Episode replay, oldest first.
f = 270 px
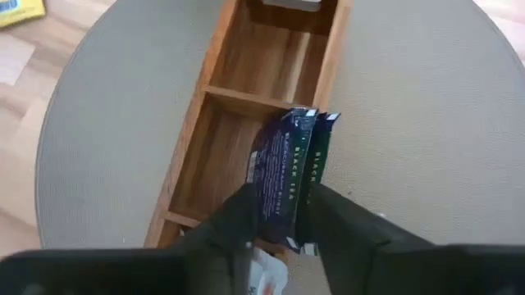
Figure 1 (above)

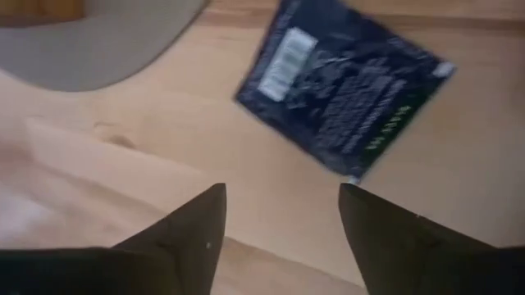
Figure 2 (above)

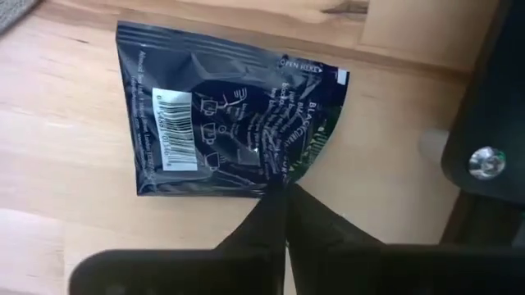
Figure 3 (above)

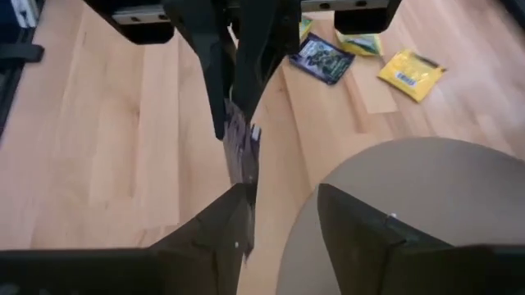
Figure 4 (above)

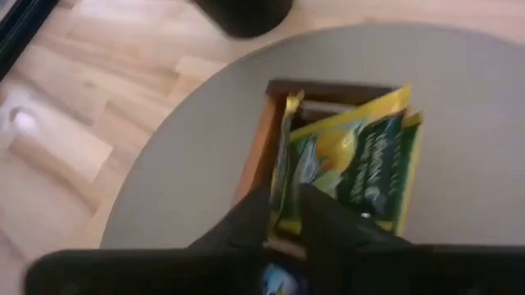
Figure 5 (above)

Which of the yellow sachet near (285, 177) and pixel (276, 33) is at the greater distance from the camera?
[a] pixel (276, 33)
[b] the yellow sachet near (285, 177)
[a]

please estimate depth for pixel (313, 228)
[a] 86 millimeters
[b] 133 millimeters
[a]

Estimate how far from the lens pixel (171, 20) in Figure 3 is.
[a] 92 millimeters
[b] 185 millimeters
[a]

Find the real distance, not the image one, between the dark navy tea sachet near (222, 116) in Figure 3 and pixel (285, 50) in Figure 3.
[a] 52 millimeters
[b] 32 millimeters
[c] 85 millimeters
[b]

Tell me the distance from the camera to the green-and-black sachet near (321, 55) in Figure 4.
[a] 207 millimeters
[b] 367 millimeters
[b]

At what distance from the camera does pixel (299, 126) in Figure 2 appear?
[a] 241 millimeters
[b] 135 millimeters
[b]

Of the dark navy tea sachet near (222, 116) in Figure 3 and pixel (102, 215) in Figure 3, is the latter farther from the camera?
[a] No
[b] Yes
[b]

